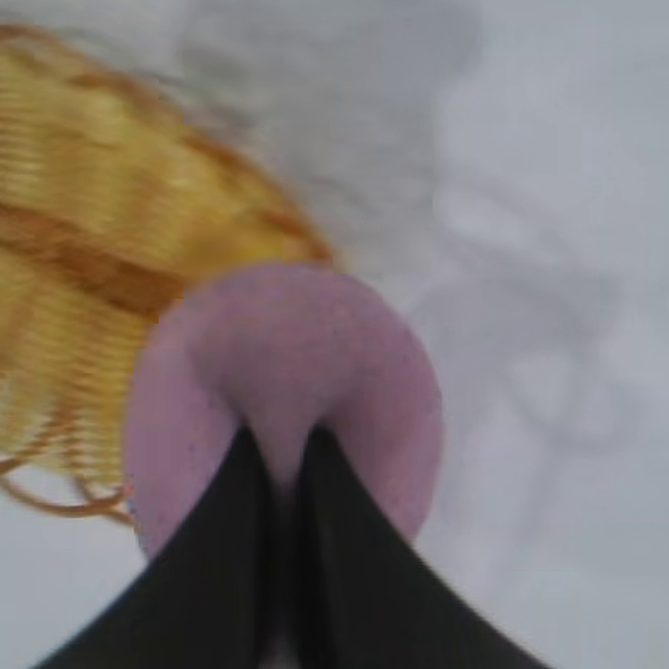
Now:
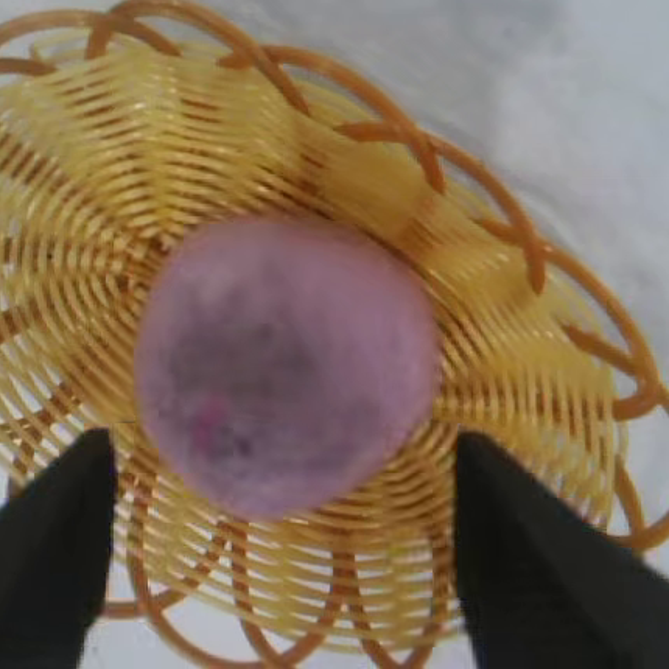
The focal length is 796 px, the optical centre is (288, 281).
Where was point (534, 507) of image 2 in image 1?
on the gripper
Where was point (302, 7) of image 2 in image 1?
[78, 1]
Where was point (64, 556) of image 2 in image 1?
on the gripper
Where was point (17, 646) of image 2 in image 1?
on the gripper
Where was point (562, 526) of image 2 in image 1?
on the gripper
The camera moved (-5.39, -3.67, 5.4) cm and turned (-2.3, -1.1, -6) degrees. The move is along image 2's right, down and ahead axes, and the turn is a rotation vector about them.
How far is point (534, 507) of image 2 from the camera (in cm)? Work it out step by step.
In image 1: it moves with the camera, so can't triangulate
Estimated depth ≈ 9.7 cm
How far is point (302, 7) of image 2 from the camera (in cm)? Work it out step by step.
In image 1: (78, 1)
Lens distortion: small
Without the rotation = (78, 1) rotated by (2.3, 1.1, 6) degrees = (123, -54)
Parallax in x = 123 − 302 = -179 px
Pixels from centre = 123 − 288 = -165 px
Depth = (focal length × move right − pixels from centre × move ahead) ÷ parallax = (796 × (-5.39) − (-165) × 5.4) ÷ (-179) = (-4290.44 − (-891)) ÷ (-179) = -3399.44 ÷ (-179) = 19.0 cm
